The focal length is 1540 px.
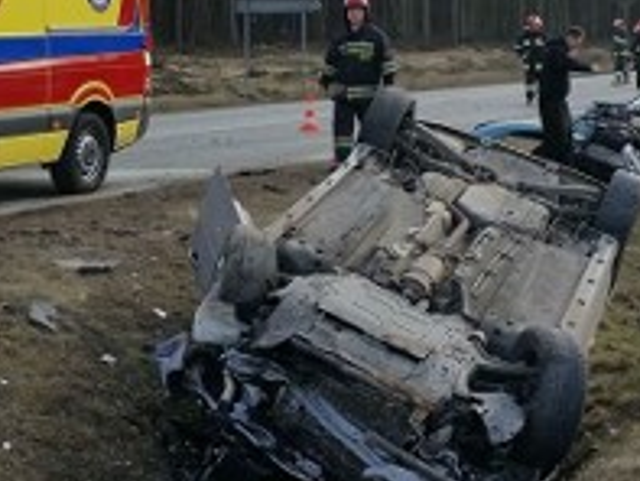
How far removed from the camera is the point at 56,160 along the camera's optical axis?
1262 centimetres

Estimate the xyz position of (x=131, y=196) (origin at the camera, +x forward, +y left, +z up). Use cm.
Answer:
(1309, 160, 38)

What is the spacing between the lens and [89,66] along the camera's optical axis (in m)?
12.5

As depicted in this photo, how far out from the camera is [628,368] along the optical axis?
10270 millimetres

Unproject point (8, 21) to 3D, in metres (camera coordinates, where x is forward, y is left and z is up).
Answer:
(11.26, 2.30, 1.62)

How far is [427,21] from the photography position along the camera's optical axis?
237 feet

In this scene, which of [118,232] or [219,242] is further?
[118,232]

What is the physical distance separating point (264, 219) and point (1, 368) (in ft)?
16.7

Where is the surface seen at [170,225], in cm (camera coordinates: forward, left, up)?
(1217, 118, 12)

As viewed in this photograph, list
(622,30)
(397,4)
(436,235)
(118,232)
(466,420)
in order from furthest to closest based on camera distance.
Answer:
(397,4) > (622,30) > (118,232) > (436,235) > (466,420)

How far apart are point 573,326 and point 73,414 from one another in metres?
2.81

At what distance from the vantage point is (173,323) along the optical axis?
10.2m

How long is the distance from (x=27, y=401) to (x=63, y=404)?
24 centimetres

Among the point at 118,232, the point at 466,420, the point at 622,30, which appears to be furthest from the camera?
the point at 622,30

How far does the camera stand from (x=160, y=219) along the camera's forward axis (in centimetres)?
1233

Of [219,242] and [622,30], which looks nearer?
[219,242]

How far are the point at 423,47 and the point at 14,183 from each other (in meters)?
56.9

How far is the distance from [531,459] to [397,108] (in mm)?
3396

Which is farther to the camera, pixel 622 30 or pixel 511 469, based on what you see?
pixel 622 30

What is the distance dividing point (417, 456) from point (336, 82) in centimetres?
658

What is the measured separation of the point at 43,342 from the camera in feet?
29.7

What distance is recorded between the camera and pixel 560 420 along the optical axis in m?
7.54

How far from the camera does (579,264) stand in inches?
379
